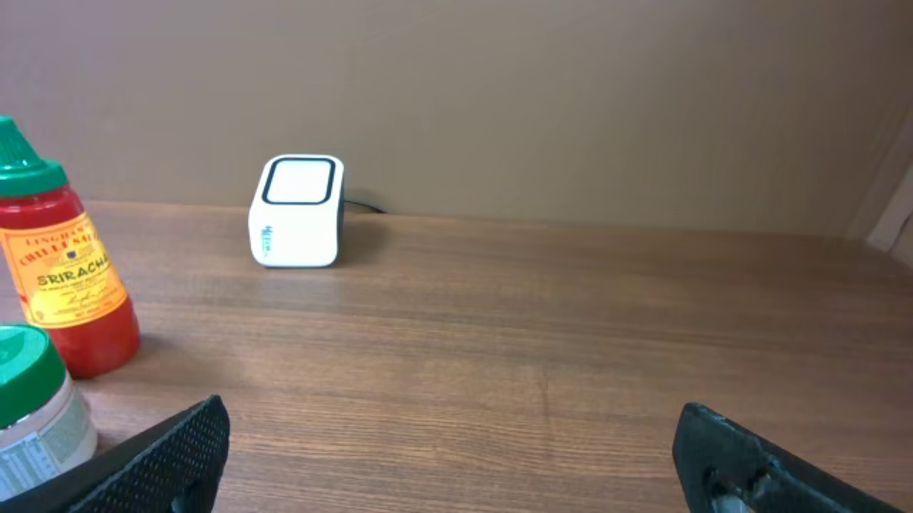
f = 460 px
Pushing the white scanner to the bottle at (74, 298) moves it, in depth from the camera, closer
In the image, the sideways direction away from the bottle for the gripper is right.
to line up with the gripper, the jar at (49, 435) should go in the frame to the right.
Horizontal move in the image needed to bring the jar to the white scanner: right.
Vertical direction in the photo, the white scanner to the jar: down.
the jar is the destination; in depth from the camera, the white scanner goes closer
